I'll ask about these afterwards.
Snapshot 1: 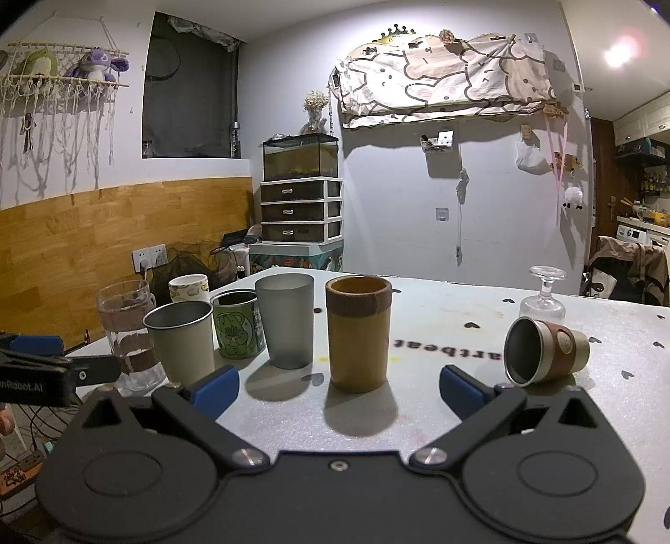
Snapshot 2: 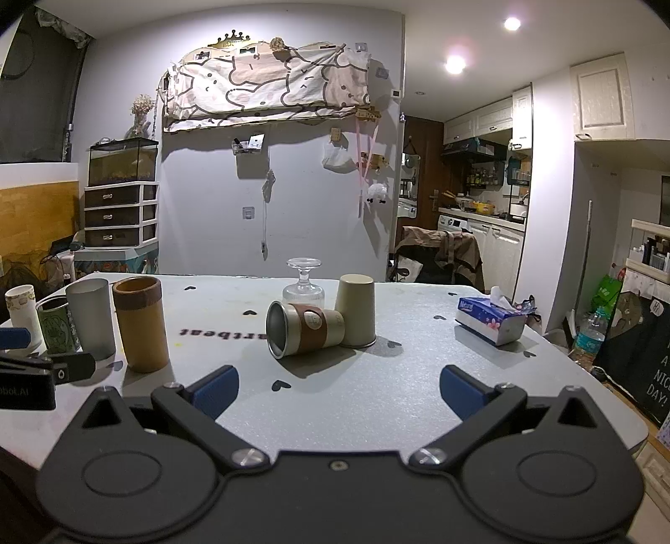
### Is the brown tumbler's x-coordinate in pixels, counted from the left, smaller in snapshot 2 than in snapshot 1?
Yes.

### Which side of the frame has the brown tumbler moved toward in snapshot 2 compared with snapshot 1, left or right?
Left.

